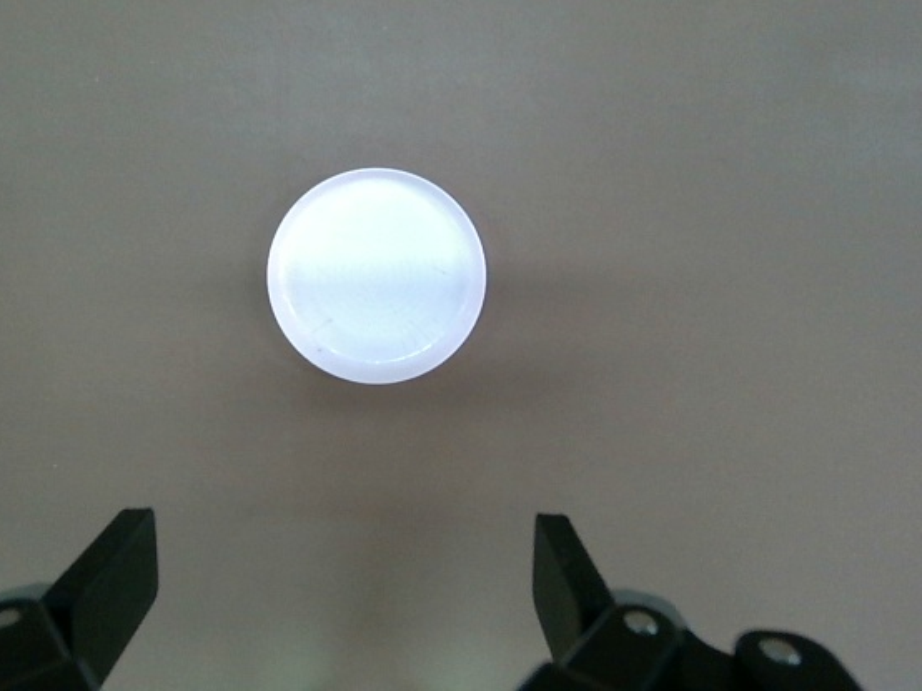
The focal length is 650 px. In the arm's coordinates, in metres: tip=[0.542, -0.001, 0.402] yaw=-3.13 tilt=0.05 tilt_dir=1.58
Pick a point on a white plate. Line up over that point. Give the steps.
White plate: pixel (376, 262)
Spot straight below the gripper: (376, 286)
Error right in the picture ~ 0.000 m
Error up in the picture ~ 0.021 m
Picture right, in the arm's axes = (cos(yaw), sin(yaw)) = (cos(-3.13), sin(-3.13)) = (-1.000, -0.012)
Picture up, in the arm's axes = (-sin(yaw), cos(yaw)) = (0.012, -1.000)
Move = error right * picture right + error up * picture up = 0.000 * (-1.000, -0.012) + 0.021 * (0.012, -1.000) = (0.000, -0.021) m
Target = tip + move = (0.542, -0.001) + (0.000, -0.021) = (0.542, -0.022) m
Distance to move = sqrt(0.000**2 + (-0.021)**2) = 0.021 m
Already lined up (within 0.02 m)? 0.021 >= 0.02, so no
